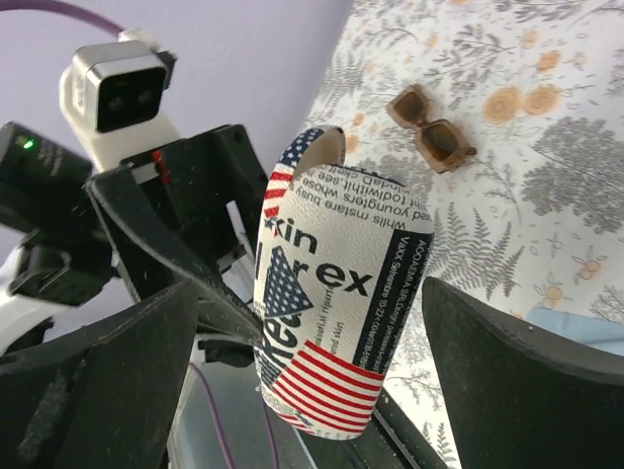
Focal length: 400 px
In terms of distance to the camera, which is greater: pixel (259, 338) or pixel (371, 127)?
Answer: Pixel (371, 127).
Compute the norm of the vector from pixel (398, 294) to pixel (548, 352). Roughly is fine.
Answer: 7 centimeters.
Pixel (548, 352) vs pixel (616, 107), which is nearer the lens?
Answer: Pixel (548, 352).
